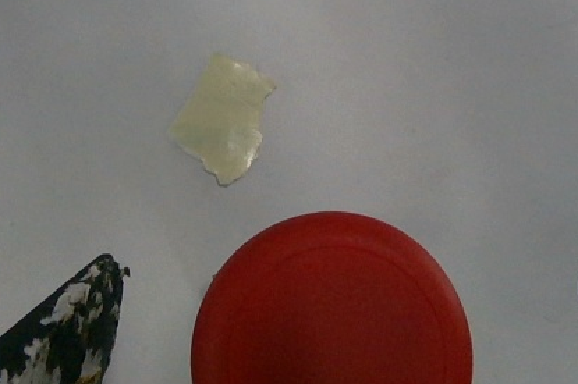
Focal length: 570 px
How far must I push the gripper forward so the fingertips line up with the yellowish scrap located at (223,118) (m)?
Approx. 0.060 meters.
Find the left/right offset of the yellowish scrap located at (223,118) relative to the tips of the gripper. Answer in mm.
Left 31 millimeters.
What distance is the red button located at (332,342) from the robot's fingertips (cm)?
Approx. 2.8 centimeters.
